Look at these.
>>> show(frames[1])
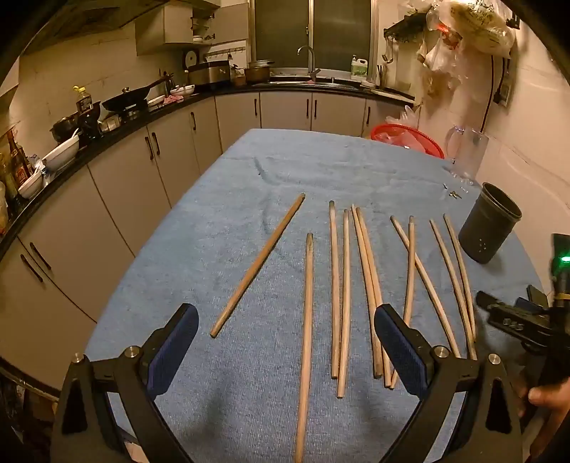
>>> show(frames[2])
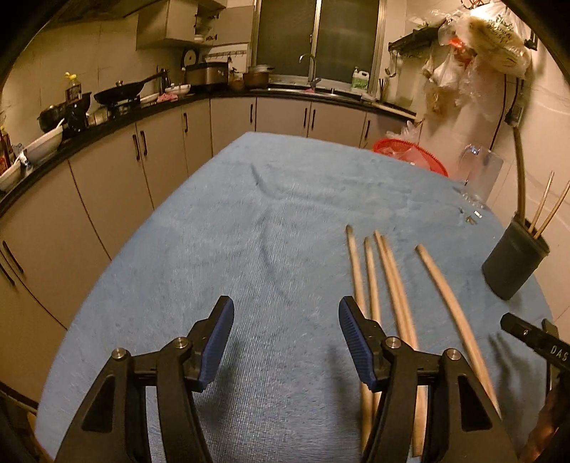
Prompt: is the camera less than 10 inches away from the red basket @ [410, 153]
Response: No

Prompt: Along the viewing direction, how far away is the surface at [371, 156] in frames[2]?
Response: 18.9 inches

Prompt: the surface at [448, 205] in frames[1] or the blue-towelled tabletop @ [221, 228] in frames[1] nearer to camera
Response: The blue-towelled tabletop @ [221, 228] in frames[1]

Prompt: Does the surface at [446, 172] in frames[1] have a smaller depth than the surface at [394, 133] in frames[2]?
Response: Yes

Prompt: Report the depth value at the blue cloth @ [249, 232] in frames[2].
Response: 9.0 inches

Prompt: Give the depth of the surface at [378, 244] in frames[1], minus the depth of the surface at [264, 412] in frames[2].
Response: 6.3 inches

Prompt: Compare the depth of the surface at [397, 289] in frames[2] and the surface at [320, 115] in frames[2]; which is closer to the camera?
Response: The surface at [397, 289] in frames[2]

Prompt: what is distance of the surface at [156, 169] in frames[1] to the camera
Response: 37.5 inches

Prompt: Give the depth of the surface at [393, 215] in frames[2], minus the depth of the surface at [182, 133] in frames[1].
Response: -31.6 inches

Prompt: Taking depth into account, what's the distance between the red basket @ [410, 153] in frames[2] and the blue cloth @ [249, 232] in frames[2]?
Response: 26.2 inches

